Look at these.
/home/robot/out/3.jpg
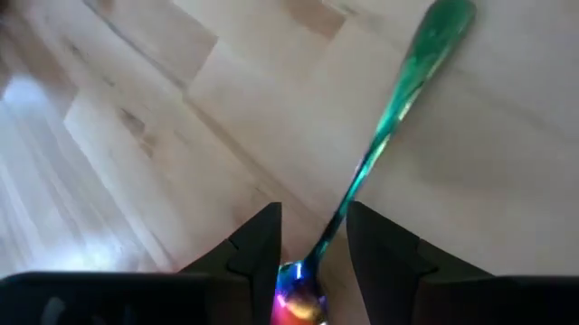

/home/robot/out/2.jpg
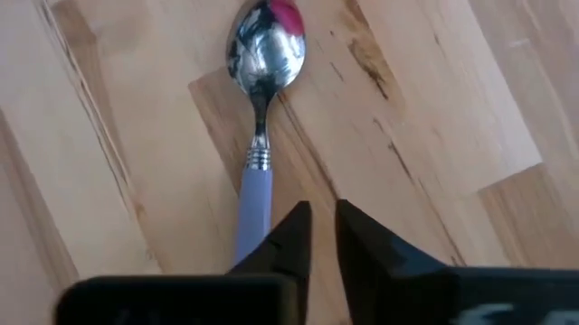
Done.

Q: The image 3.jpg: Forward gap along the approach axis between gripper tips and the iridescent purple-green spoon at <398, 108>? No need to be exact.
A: 2 cm
